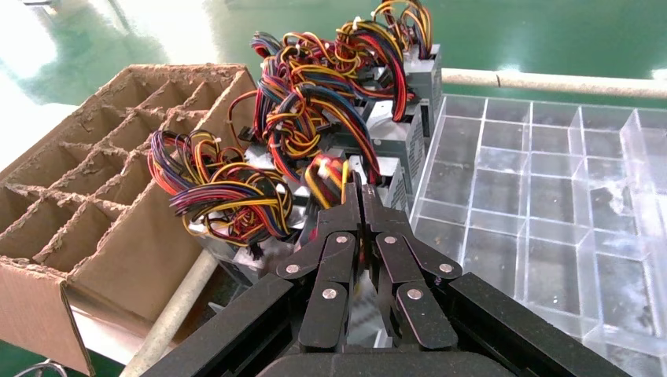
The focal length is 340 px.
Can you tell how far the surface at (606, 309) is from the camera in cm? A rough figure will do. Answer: 41
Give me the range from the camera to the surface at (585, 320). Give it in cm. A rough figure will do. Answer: 40
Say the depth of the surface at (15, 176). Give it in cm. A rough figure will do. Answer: 50
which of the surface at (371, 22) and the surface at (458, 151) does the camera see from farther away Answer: surface at (458, 151)
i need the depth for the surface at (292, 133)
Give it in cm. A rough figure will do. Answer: 35
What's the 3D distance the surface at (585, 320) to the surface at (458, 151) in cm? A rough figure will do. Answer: 31
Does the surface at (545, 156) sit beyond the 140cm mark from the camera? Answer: no
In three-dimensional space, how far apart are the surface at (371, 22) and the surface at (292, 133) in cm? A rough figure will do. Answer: 18
